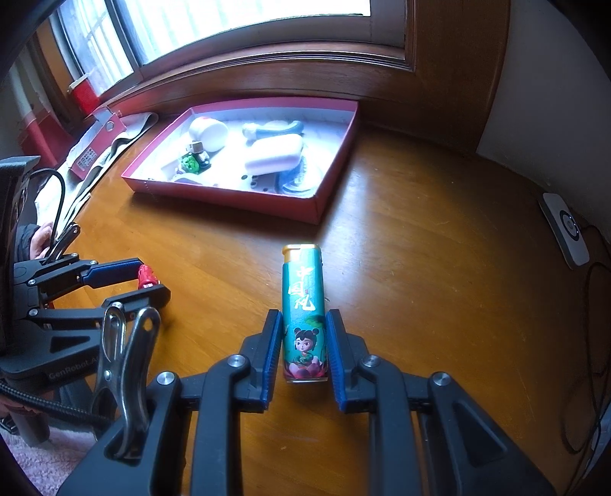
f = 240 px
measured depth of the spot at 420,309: 5.8 in
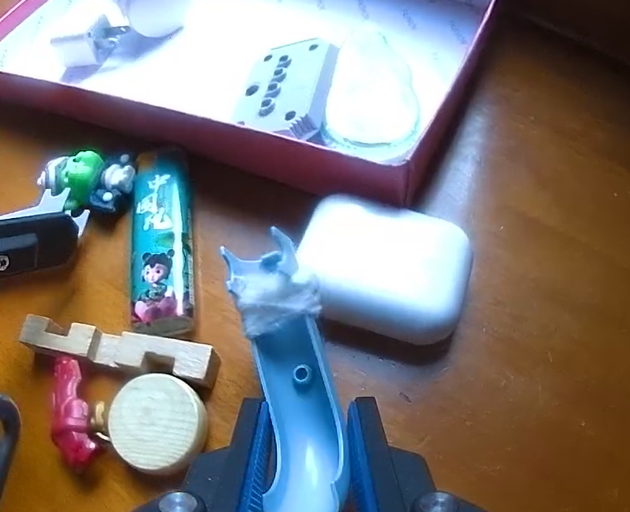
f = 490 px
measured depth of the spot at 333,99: 7.4 in
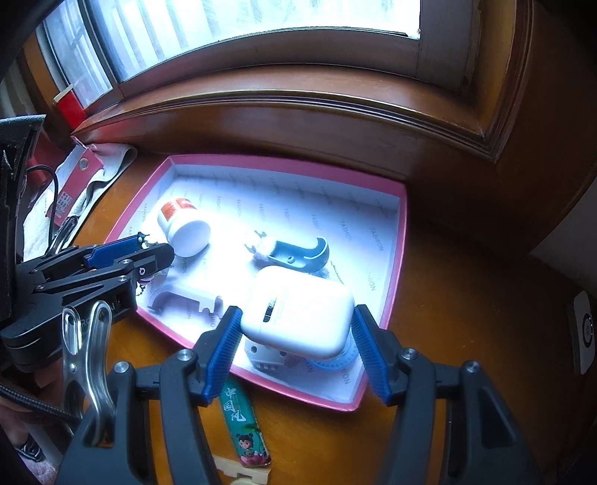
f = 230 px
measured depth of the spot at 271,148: 8.3 in
